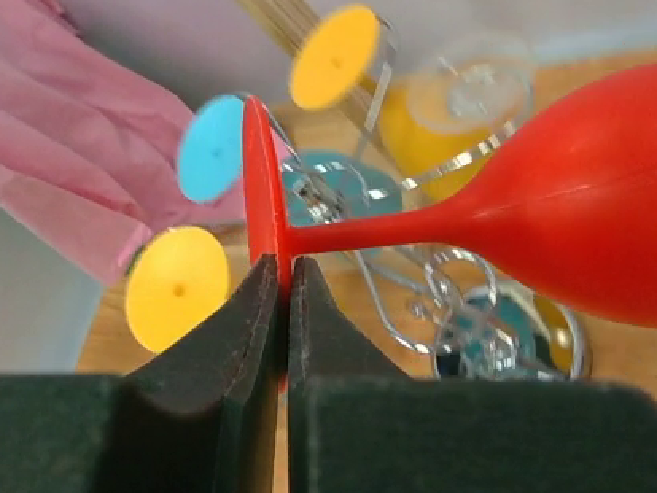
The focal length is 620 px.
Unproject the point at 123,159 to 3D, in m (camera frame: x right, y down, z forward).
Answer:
(-0.284, -0.120, 0.843)

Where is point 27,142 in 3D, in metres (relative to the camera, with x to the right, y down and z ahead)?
(-0.336, -0.116, 0.674)

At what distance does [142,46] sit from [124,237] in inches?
12.96

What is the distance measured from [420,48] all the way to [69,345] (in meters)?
0.708

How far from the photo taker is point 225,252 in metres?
0.360

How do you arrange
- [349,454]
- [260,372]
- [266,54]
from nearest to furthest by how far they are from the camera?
[349,454] → [260,372] → [266,54]

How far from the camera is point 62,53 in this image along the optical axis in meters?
0.826

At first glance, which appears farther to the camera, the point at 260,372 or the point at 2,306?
the point at 2,306

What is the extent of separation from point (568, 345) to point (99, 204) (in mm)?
515

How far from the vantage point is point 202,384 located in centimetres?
7.7

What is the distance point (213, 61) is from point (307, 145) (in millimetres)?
200

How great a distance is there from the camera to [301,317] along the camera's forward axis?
0.349 ft

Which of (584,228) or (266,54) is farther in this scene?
(266,54)

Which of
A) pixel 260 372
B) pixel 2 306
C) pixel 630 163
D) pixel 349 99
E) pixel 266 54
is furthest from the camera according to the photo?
pixel 2 306

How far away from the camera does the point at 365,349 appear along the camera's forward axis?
3.61 inches

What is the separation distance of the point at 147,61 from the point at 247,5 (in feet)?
1.678

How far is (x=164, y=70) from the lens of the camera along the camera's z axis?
37.18 inches

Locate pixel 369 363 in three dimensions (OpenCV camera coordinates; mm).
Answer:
(6, 16, 87)

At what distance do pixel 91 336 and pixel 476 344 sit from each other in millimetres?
632

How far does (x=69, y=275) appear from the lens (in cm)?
101.2

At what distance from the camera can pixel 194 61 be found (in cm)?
90.3

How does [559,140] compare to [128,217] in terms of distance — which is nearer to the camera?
[559,140]

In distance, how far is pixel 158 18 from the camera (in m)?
0.829
